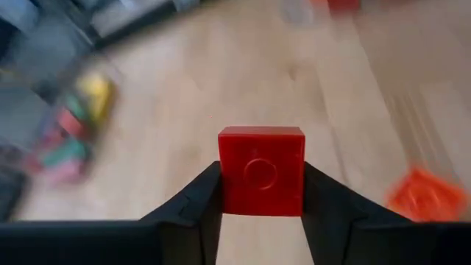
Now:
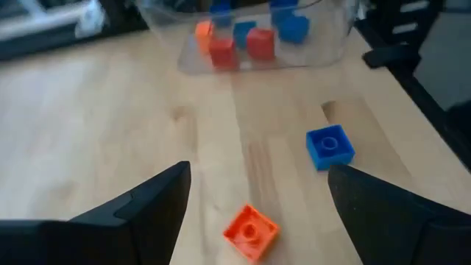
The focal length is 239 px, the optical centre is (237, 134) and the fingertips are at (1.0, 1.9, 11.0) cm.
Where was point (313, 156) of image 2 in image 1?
out of view
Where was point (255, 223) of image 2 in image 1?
[429, 193]
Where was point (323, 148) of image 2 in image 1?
out of view
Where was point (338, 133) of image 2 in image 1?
out of view
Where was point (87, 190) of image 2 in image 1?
[213, 148]
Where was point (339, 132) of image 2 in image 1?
out of view
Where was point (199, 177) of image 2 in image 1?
[332, 136]
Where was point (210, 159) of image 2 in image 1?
[342, 115]
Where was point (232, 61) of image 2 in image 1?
[352, 0]
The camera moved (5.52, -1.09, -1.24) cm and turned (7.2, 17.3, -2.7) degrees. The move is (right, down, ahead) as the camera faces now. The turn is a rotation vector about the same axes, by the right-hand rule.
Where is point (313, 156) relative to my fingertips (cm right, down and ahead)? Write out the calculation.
In image 1: out of view, so can't triangulate
Depth by eye ≈ 21.7 cm
Right of the camera = (x − centre x) × depth ÷ focal length = (313 − 237) × 21.7 ÷ 239 = 6.9 cm
Down from the camera = (y − centre y) × depth ÷ focal length = (156 − 134) × 21.7 ÷ 239 = 2.0 cm
From the fingertips = (right, down, depth) − fingertips = (6.9, 2.0, 21.7) − (1.0, 1.9, 11.0) = (5.9, 0.1, 10.7) cm
Between the fingers? no
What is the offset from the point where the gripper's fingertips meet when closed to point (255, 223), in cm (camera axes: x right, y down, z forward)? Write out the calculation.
In image 1: (429, 193)
Lens distortion: small
Corrected for the turn = (429, 193) rotated by (-7.2, -17.3, 2.7) degrees = (333, 220)
Disparity in x = 333 − 255 = 78 px
Pixels from centre = 333 − 237 = 96 px
Depth = (focal length × move right − pixels from centre × move ahead) ÷ disparity = (239 × 5.52 − 96 × (-1.24)) ÷ 78 = (1319.28 − (-119.04)) ÷ 78 = 1438.32 ÷ 78 = 18.4 cm
Right of the camera = (x − centre x) × depth ÷ focal length = (255 − 237) × 18.4 ÷ 239 = 1.4 cm
Down from the camera = (y − centre y) × depth ÷ focal length = (223 − 134) × 18.4 ÷ 239 = 6.9 cm
From the fingertips = (right, down, depth) − fingertips = (1.4, 6.9, 18.4) − (1.0, 1.9, 11.0) = (0.4, 5.0, 7.4) cm
Between the fingers? no
